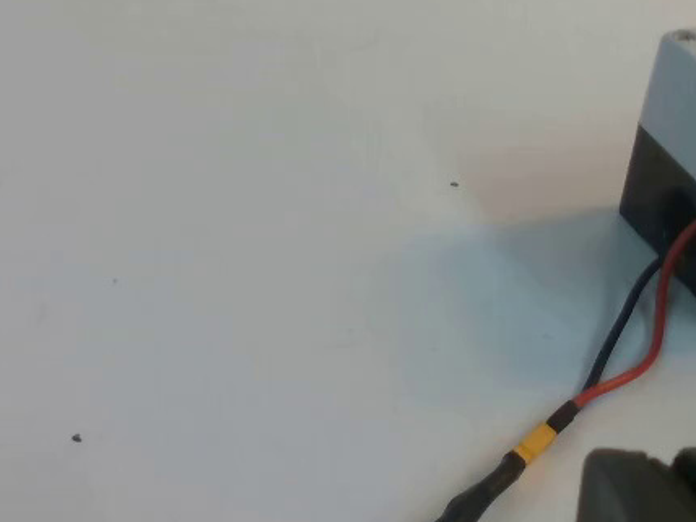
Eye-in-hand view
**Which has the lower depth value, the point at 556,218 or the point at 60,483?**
the point at 60,483

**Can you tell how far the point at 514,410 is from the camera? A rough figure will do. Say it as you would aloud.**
twenty-nine centimetres

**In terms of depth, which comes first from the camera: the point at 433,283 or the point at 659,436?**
the point at 659,436

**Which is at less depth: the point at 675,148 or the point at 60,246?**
the point at 675,148

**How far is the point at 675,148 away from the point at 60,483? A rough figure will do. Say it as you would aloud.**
twenty-one centimetres

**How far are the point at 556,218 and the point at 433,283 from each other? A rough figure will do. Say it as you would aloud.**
five centimetres

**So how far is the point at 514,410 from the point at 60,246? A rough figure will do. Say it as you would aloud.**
eighteen centimetres

